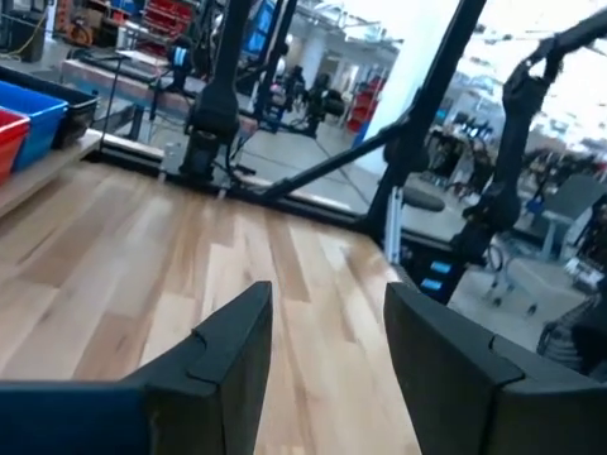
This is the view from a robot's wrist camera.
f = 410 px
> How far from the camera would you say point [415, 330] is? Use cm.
about 8.6 centimetres
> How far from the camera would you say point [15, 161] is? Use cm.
about 42.9 centimetres
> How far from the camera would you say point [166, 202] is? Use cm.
about 64.2 centimetres
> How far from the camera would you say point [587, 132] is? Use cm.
about 353.7 centimetres
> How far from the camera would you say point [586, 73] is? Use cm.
about 351.9 centimetres
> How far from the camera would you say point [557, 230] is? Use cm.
about 356.4 centimetres
